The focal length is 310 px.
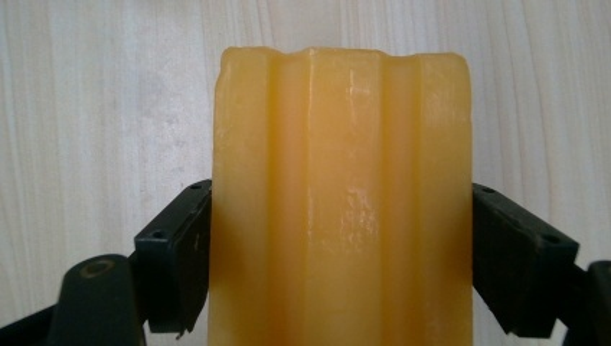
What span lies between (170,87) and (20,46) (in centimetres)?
8.6

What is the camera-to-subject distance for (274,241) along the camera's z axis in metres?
0.076

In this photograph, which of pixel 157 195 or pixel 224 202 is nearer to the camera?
pixel 224 202

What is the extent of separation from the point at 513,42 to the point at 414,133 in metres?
0.154

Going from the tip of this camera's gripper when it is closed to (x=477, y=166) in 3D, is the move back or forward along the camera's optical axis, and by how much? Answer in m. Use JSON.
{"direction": "forward", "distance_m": 0.062}

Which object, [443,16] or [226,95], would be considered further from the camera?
[443,16]

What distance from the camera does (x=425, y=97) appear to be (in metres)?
0.074

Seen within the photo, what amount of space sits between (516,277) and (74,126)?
0.208 m

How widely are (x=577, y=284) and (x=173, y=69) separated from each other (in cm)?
18.8

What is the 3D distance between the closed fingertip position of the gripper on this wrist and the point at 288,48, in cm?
10.1

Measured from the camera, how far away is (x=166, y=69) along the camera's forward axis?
17.5cm

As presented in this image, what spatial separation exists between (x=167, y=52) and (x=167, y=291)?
0.152m

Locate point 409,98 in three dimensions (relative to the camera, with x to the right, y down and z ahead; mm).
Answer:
(25, -17, 74)

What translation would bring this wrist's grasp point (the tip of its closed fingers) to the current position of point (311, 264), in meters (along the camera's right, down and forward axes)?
(-0.007, 0.015, -0.039)

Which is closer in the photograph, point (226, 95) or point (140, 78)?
point (226, 95)

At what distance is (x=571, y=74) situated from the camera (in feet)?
0.583

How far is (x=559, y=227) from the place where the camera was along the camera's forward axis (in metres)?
0.174

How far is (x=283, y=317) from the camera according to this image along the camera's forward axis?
0.076m

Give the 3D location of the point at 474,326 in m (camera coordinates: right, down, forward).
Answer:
(0.093, 0.084, 0.170)

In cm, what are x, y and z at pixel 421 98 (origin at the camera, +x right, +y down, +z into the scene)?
(2.8, -1.7, 7.4)

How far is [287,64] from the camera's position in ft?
0.244

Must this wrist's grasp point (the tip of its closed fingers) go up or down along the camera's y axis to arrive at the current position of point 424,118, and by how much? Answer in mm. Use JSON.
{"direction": "up", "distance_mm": 19}

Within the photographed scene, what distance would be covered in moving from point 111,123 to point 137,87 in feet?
0.080

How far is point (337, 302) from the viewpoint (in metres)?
0.073

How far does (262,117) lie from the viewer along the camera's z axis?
74 mm
